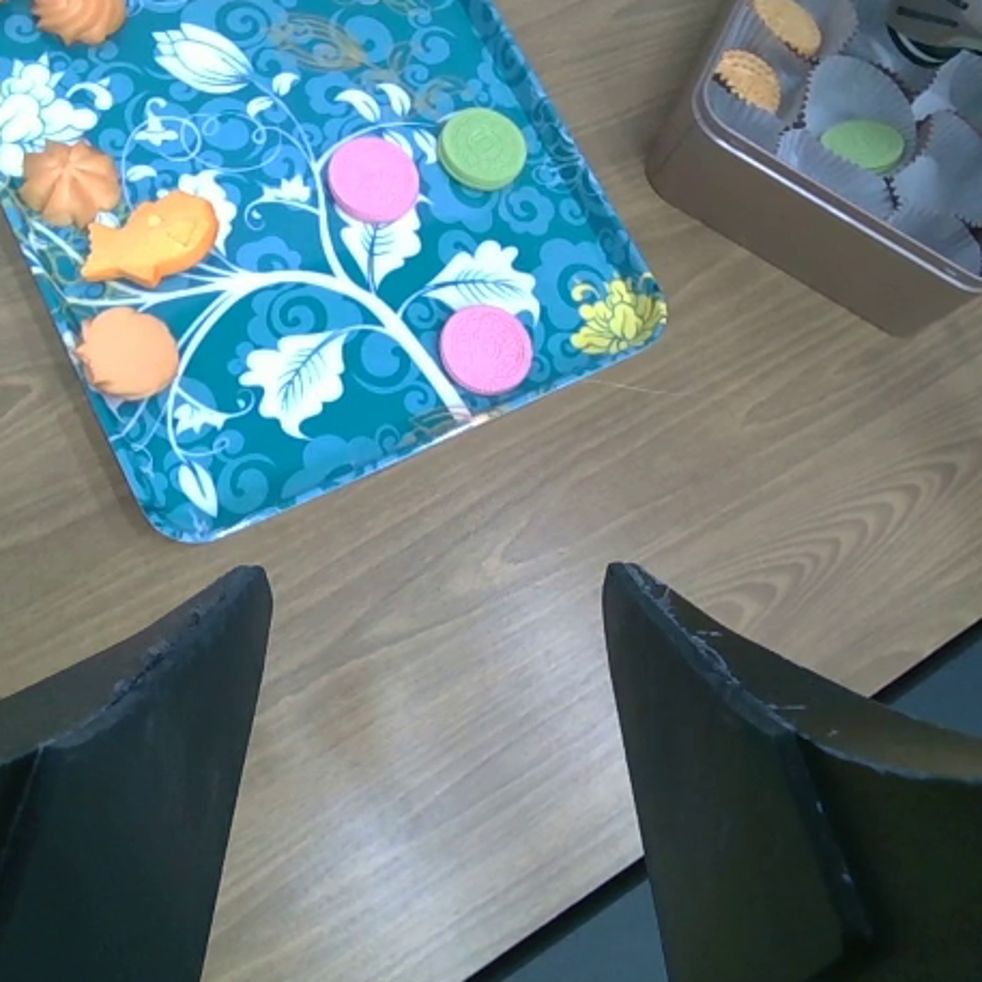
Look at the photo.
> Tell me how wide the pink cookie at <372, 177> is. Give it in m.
0.04 m.
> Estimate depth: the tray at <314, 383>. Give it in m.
0.37 m.
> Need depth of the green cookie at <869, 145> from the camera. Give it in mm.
457 mm.
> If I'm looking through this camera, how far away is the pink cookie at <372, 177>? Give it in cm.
40 cm.
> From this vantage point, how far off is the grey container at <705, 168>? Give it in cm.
42 cm.
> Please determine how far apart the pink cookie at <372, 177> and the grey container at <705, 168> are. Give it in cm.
17 cm.
